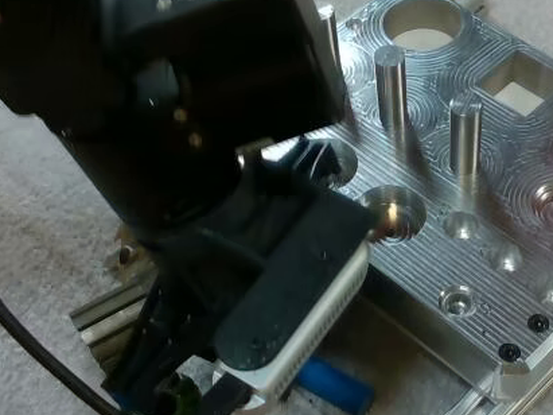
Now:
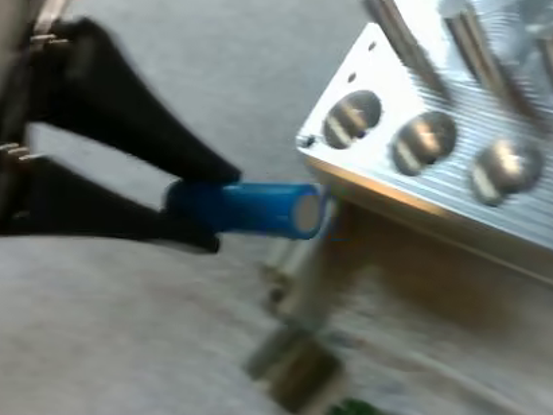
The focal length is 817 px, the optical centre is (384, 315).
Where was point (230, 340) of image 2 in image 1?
[57, 283]
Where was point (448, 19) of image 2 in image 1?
[379, 67]
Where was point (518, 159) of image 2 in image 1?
[403, 209]
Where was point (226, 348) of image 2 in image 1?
[51, 290]
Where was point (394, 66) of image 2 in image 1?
hidden
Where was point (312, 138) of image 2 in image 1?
hidden
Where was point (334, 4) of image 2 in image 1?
hidden
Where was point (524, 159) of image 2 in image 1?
[408, 210]
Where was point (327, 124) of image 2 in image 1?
hidden
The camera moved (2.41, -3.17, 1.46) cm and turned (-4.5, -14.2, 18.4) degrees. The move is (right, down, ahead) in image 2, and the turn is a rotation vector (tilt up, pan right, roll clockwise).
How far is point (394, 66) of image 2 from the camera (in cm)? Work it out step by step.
Match in image 1: hidden, so can't triangulate
Depth by eye ≈ 45.7 cm
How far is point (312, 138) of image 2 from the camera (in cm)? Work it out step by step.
Match in image 1: hidden, so can't triangulate
Depth by eye ≈ 46.1 cm
